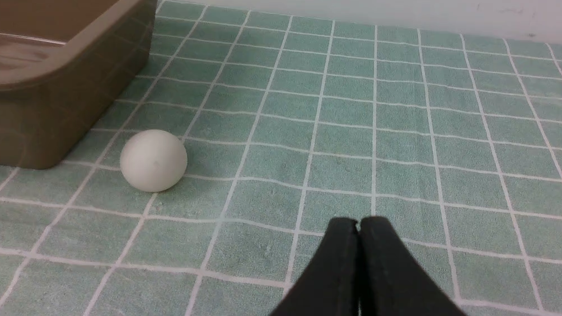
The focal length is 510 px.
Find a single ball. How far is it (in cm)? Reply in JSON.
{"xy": [154, 161], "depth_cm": 32.1}
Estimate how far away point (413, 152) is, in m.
0.396
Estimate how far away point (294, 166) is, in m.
0.371
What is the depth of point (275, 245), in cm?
31.0
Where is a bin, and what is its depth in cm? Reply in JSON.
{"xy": [57, 65], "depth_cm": 28.5}
